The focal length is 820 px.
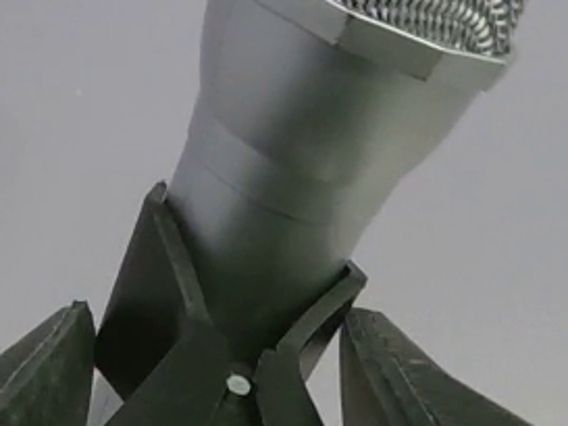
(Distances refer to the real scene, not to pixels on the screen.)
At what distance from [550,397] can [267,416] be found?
0.693 ft

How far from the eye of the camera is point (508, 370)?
287 mm

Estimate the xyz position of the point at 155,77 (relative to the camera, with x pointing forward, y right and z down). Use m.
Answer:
(0.226, -0.036, -0.037)

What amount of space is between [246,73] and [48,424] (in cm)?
5.9

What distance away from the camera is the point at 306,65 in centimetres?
11.5

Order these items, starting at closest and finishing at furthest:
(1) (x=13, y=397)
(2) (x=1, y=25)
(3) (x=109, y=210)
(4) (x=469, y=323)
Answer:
(1) (x=13, y=397), (2) (x=1, y=25), (3) (x=109, y=210), (4) (x=469, y=323)

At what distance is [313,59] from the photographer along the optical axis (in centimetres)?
11.4

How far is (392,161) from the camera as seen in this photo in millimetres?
126

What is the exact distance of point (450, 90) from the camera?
0.391 feet

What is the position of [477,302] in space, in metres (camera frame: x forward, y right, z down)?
(0.271, 0.064, 0.030)

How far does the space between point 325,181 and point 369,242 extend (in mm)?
134

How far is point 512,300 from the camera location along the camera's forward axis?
272 millimetres

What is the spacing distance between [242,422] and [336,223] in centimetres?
3.7

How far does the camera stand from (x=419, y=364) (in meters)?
0.113

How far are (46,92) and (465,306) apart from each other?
14.9 centimetres

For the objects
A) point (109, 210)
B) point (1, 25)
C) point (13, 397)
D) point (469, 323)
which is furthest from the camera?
point (469, 323)

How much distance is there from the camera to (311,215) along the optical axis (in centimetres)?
12.9

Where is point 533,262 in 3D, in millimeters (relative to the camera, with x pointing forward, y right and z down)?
(265, 80, 16)

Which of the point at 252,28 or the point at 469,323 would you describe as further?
the point at 469,323

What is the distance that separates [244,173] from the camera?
0.416 ft

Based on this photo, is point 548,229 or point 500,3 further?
point 548,229

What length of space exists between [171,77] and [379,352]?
13.1 centimetres

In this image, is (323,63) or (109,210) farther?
(109,210)
